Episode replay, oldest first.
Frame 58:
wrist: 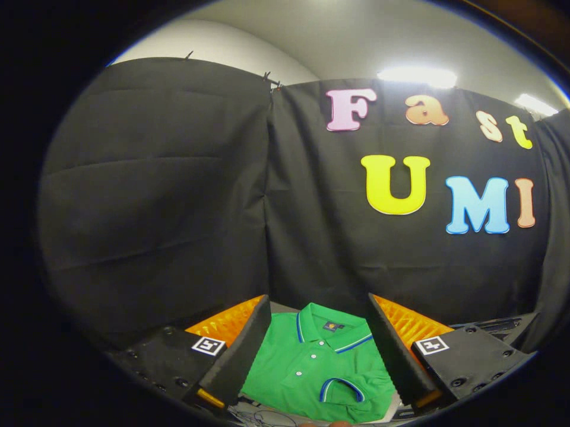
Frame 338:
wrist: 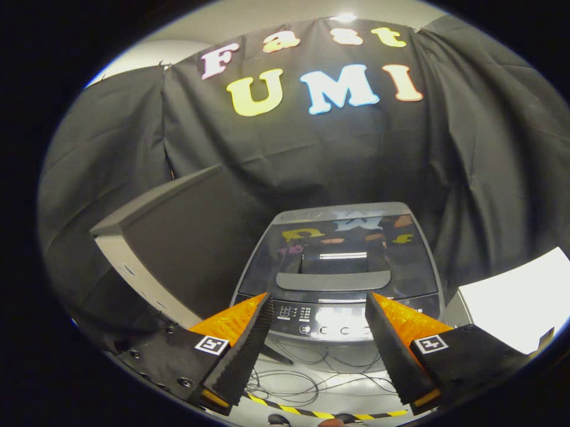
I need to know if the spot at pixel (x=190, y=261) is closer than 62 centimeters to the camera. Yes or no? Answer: yes
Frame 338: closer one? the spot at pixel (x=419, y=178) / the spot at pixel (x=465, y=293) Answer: the spot at pixel (x=465, y=293)
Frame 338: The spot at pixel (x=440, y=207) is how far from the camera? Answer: 88.1 centimeters
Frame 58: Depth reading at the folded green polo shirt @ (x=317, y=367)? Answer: 22.2 centimeters
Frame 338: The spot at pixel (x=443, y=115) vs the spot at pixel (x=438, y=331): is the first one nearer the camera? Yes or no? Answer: no
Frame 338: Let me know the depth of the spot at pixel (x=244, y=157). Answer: 102.0 centimeters
